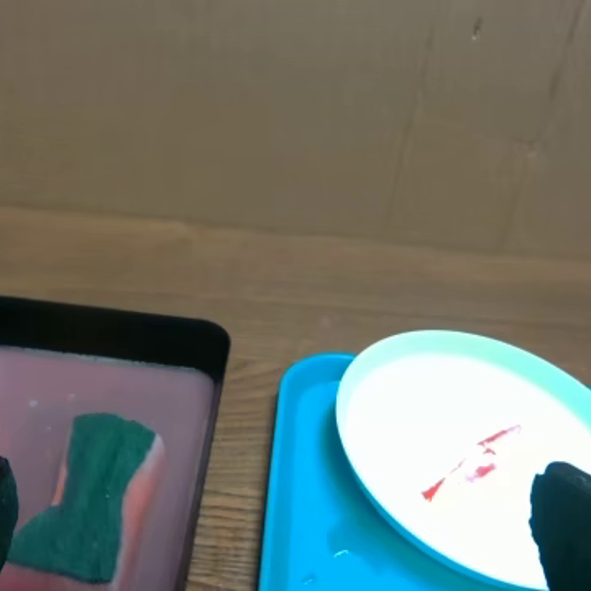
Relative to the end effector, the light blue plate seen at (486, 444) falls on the right.
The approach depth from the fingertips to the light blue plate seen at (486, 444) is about 0.187 m.
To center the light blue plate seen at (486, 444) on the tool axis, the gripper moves 0.132 m to the right and 0.156 m down.
